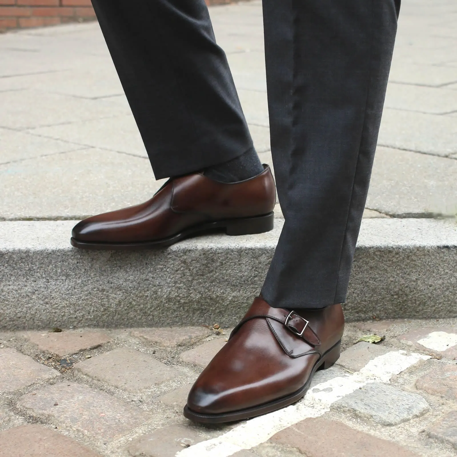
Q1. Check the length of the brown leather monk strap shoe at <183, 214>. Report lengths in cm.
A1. 29.0 centimeters

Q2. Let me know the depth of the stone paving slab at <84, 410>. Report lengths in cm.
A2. 128.9 centimeters

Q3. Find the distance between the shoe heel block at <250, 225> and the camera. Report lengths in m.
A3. 1.529 meters

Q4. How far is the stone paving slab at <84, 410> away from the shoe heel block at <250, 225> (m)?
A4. 0.389 meters

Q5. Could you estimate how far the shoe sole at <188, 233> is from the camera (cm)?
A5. 150.8 centimeters

